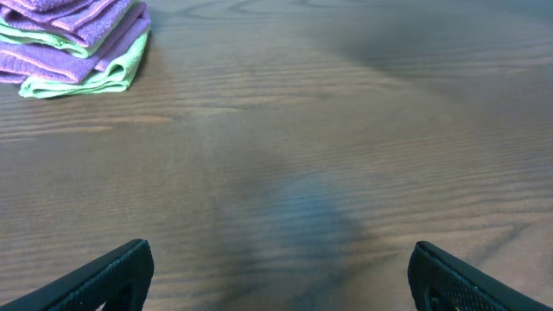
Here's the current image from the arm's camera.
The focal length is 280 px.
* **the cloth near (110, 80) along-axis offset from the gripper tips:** 24.7 centimeters
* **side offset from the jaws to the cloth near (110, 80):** 18.9 centimeters to the left
